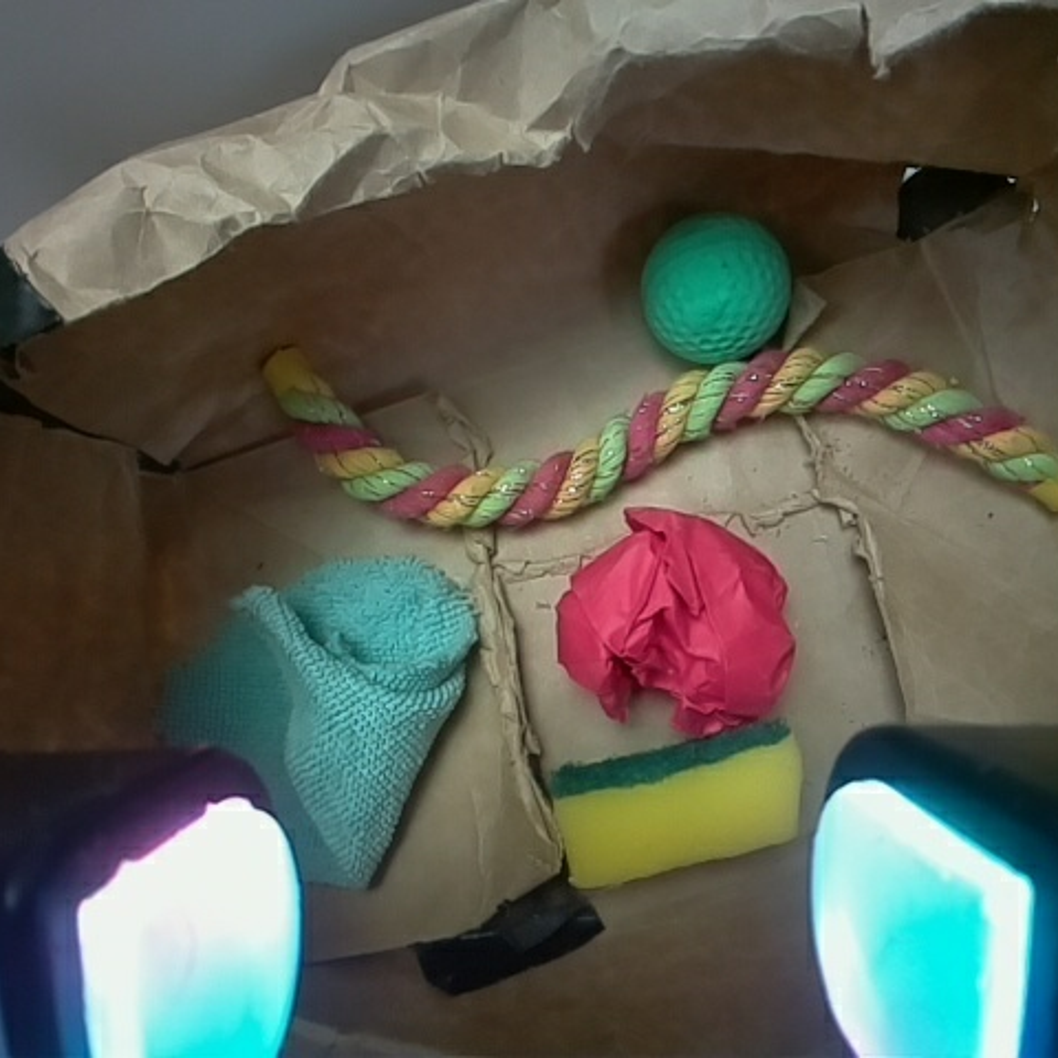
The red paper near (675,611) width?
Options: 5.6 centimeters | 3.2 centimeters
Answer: 5.6 centimeters
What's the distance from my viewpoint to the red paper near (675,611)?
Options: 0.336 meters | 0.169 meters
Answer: 0.169 meters
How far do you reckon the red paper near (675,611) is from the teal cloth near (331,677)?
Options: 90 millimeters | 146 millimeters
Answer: 90 millimeters
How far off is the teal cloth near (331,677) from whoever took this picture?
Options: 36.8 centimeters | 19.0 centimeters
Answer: 19.0 centimeters
